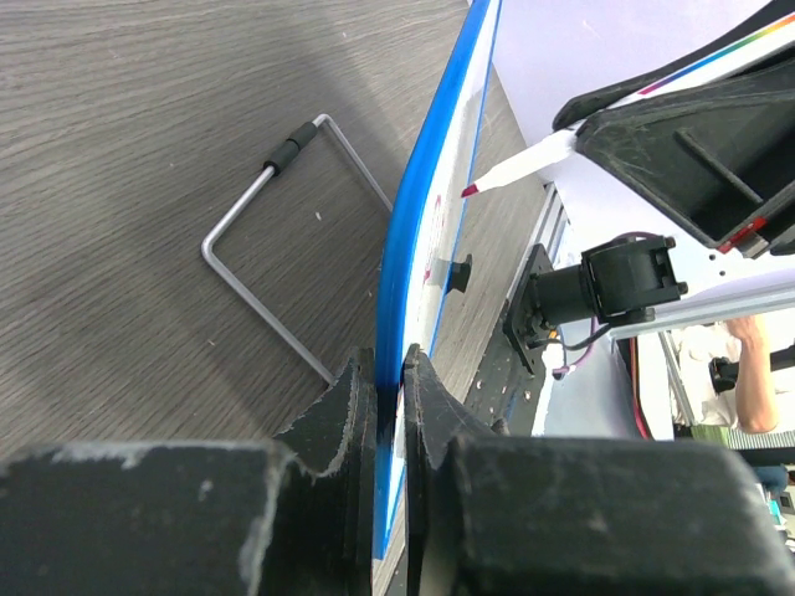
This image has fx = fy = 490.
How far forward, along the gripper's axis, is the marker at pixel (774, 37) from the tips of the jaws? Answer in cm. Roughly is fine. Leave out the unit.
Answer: 10
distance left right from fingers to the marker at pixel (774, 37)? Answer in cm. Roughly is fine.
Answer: 14 right
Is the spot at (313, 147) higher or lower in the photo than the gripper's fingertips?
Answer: higher
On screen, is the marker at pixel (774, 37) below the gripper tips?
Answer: no
